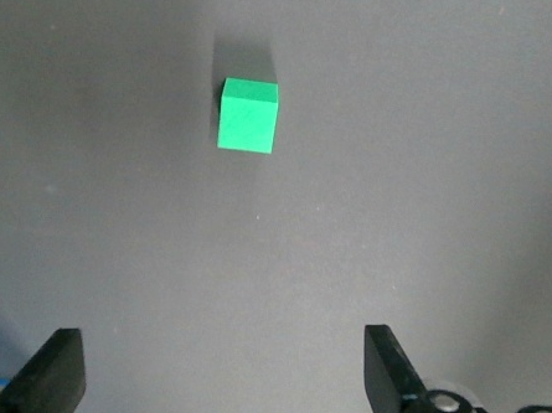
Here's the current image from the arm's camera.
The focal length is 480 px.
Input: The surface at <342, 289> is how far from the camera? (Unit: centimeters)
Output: It's about 41.8 centimeters away.
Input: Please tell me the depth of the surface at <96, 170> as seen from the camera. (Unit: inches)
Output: Maybe 13.8 inches.
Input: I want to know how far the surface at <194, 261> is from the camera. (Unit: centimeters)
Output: Approximately 40.0 centimeters.
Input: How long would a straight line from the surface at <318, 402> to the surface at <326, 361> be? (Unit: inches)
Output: Approximately 2.6 inches.
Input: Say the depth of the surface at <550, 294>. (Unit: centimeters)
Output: Close to 42.2 centimeters.
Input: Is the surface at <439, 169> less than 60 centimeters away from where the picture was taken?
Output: yes
